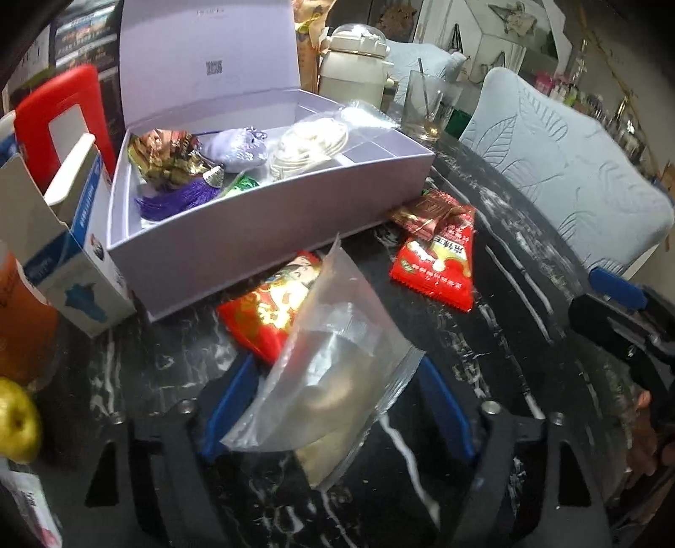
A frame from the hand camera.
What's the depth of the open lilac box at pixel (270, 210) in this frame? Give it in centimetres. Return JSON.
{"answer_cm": 12.6}

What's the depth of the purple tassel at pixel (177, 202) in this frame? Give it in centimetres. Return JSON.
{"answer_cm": 16.8}

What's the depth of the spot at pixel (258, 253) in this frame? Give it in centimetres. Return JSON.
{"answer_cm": 14.3}

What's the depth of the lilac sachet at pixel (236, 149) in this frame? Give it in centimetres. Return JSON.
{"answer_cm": 18.3}

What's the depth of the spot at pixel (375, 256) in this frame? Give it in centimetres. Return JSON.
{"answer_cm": 17.7}

